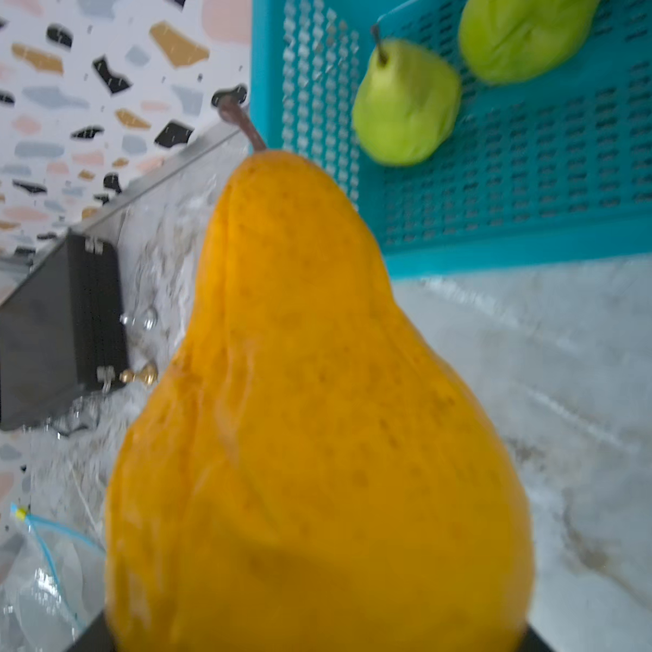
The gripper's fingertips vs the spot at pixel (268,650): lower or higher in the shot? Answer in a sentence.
The gripper's fingertips are higher in the shot.

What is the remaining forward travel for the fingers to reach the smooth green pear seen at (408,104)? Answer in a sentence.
Along the gripper's pointing direction, the smooth green pear seen at (408,104) lies ahead of the fingertips by 19.4 centimetres.

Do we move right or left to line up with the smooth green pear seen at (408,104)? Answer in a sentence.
Relative to the end effector, the smooth green pear seen at (408,104) falls on the right.

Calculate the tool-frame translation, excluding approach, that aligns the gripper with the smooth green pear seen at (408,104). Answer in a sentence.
To center the smooth green pear seen at (408,104) on the tool axis, the gripper moves 5.8 centimetres right and 10.0 centimetres up.

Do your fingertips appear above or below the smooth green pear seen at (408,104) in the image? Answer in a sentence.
The fingertips appear below the smooth green pear seen at (408,104) in the image.

